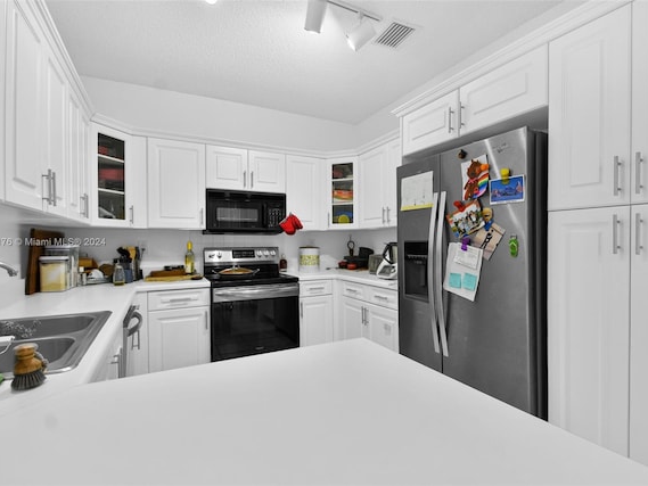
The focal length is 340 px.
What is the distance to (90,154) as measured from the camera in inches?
96.1

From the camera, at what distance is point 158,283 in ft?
8.65

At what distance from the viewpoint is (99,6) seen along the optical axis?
2.05m

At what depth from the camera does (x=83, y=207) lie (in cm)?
221

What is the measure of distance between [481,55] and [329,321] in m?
2.54

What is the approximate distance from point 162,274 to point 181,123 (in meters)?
1.45

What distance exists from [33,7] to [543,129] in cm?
236

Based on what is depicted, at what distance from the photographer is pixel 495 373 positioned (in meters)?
1.70

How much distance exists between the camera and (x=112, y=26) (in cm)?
224

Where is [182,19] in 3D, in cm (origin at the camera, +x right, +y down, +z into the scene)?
(-91, -143, 216)

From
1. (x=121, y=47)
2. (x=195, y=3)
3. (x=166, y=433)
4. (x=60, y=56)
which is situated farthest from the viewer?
(x=121, y=47)

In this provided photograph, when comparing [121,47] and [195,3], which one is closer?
[195,3]

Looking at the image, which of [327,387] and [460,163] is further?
[460,163]

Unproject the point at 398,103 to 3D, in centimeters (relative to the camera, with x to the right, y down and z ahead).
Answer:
(74, -141, 339)

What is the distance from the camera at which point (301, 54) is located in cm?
253

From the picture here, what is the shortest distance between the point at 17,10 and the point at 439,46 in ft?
7.86

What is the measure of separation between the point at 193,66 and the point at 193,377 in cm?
285

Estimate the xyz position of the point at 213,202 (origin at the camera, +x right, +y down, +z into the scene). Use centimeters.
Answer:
(-100, -37, 306)

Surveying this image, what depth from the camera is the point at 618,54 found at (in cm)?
132

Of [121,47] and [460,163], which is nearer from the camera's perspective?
[460,163]

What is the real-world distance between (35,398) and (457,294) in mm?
1774

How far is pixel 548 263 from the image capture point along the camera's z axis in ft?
5.15

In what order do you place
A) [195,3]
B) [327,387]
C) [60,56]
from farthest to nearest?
[195,3] → [60,56] → [327,387]
